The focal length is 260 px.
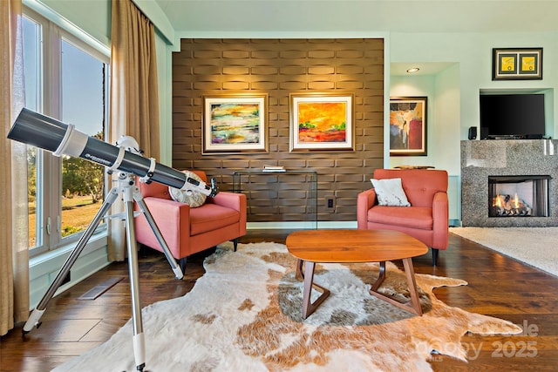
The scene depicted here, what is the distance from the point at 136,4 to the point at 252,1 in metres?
1.22

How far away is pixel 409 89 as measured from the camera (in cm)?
414

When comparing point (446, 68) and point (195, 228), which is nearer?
point (195, 228)

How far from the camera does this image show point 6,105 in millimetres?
1287

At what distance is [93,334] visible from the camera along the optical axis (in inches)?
51.4

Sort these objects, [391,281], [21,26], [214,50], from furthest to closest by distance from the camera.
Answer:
1. [214,50]
2. [391,281]
3. [21,26]

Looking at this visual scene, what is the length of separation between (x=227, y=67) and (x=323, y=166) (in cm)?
192

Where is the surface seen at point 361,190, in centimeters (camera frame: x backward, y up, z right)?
(-364, -6, 117)

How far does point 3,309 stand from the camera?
4.15 ft

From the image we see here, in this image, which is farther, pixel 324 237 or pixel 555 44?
pixel 555 44

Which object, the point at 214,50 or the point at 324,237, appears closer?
the point at 324,237

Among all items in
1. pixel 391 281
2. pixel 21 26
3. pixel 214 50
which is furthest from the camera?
pixel 214 50

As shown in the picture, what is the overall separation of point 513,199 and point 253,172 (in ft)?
12.4

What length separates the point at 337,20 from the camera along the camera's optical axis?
129 inches

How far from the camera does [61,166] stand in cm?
197

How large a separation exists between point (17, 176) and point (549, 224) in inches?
223

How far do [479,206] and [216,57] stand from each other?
167 inches

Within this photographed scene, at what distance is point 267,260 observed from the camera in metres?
2.28

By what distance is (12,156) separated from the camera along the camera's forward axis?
1346mm

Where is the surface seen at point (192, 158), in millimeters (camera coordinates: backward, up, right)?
(-3607, 382, -1225)

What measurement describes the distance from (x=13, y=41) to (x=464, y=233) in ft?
14.7

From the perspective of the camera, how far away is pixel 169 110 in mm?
3561

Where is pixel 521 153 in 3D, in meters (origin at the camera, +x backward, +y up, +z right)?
(-3.59, 0.45, 3.41)
